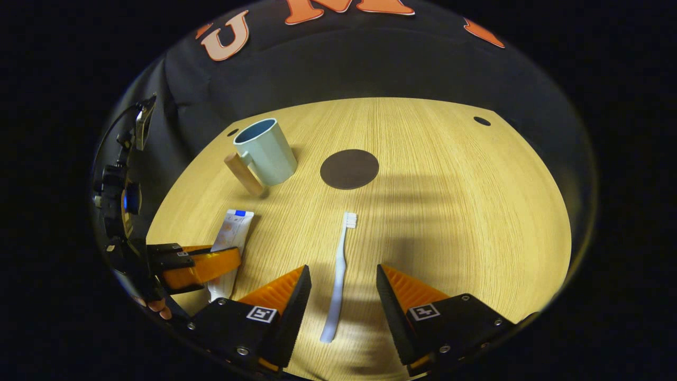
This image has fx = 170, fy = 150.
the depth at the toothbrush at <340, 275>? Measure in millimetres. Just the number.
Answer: 159
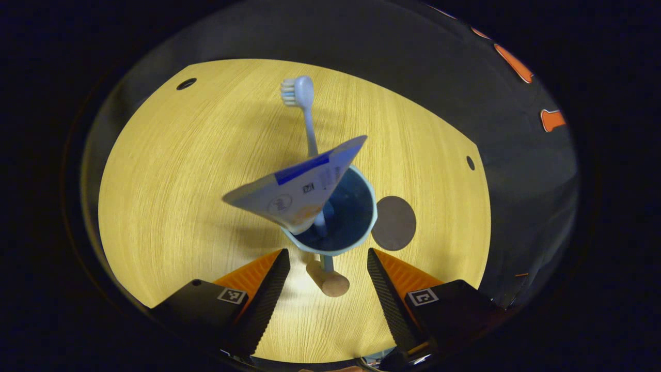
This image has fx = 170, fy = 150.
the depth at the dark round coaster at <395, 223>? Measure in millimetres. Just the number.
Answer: 261
